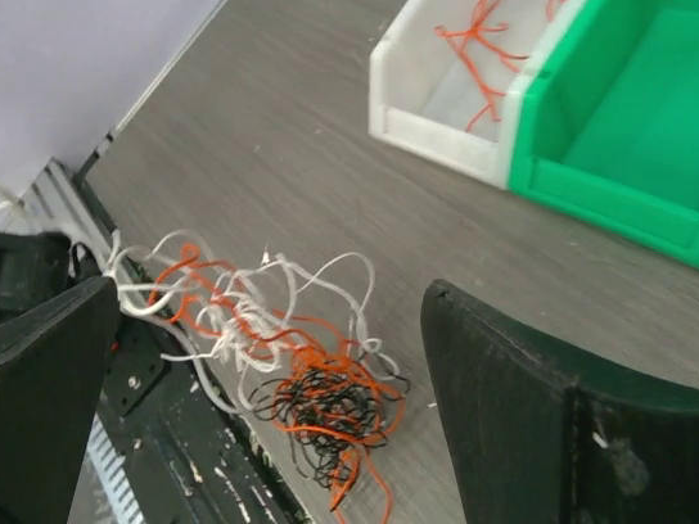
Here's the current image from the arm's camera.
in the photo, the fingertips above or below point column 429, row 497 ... above
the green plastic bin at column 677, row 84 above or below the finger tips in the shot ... above
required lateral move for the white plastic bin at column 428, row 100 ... right
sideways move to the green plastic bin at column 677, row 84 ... 10.3 inches to the right
